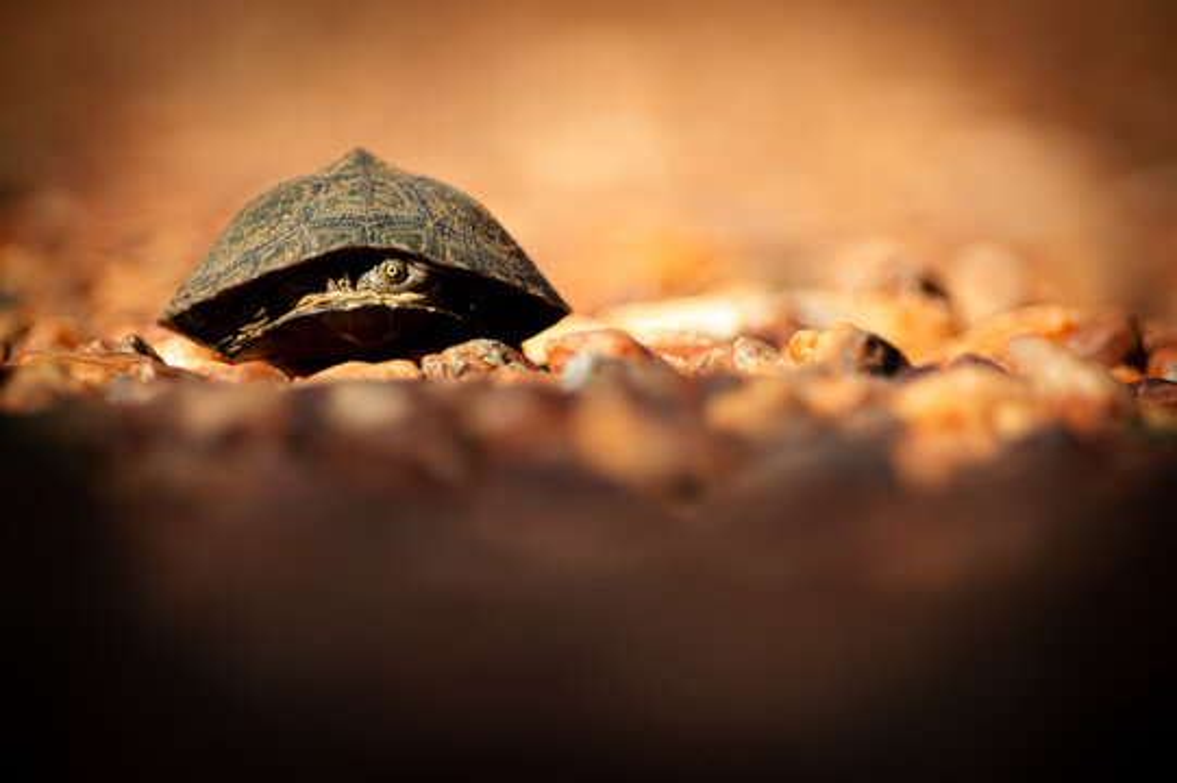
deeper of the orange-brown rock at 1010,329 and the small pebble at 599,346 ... the orange-brown rock
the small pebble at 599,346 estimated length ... 22 mm
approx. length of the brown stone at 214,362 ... 40 mm
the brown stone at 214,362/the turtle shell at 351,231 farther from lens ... the brown stone
